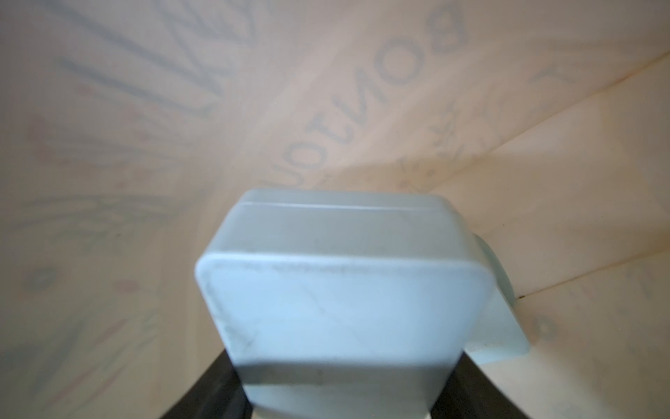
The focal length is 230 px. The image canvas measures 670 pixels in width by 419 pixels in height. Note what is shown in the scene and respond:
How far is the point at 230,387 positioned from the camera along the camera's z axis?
0.243ft

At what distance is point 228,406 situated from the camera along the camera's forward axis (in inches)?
2.92

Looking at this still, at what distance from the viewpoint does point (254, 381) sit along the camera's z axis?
0.227 feet

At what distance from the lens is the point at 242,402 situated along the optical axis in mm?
79

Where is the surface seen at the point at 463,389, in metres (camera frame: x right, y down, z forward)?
(0.037, 0.050, 0.068)

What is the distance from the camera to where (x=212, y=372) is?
7.1 cm

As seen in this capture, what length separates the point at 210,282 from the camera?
0.05m

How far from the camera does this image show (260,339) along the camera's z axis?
0.193ft

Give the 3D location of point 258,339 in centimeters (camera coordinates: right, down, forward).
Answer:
(-2.0, 3.1, 5.9)

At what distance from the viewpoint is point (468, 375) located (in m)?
0.07

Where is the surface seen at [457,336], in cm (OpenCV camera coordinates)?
(2.9, 2.9, 5.7)

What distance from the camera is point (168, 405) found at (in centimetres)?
21.6
